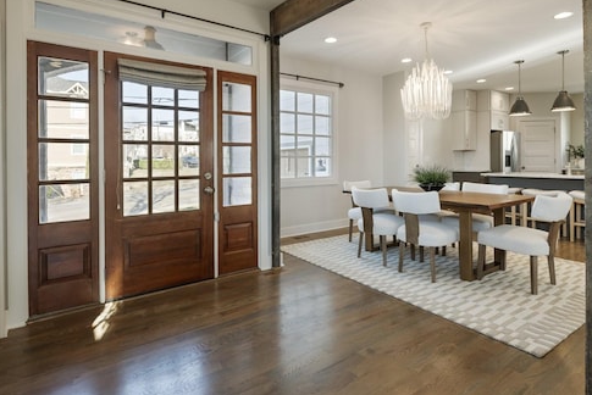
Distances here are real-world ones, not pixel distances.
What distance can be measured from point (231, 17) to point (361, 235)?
279 cm

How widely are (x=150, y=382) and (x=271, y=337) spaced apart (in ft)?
2.52

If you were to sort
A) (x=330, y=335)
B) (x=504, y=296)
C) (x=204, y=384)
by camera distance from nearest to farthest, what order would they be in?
1. (x=204, y=384)
2. (x=330, y=335)
3. (x=504, y=296)

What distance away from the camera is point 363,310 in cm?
286

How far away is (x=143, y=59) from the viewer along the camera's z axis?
3035mm

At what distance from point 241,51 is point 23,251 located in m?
2.55

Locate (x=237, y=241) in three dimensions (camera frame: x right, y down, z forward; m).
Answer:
(-0.60, 0.45, 3.73)

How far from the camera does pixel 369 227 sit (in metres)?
4.16

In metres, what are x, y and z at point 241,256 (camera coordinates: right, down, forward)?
(-0.56, 0.60, 3.76)

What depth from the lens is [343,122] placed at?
599 centimetres

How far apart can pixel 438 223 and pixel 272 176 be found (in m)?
1.81

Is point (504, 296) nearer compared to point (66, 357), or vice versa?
point (66, 357)

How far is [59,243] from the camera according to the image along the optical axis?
2.78 metres

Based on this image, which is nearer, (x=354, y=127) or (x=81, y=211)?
(x=81, y=211)

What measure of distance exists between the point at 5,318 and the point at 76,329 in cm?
47

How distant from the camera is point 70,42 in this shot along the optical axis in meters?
2.70

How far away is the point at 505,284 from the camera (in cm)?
332

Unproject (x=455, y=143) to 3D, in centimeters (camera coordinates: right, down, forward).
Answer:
(337, -115, 745)

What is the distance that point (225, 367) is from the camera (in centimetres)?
211

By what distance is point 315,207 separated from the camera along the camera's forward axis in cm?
578

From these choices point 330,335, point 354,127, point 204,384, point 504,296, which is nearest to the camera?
point 204,384

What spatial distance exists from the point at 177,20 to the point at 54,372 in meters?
2.80

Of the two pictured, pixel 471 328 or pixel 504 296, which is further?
pixel 504 296
